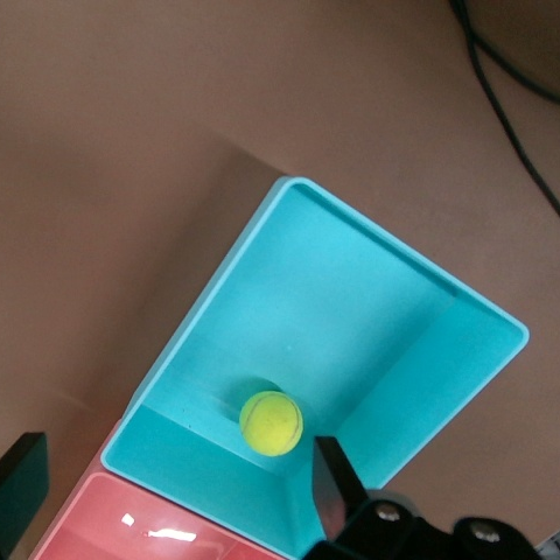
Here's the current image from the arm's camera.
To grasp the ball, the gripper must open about 64 mm.
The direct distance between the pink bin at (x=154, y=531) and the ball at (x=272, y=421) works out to 266 mm.
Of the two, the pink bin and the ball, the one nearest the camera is the ball.
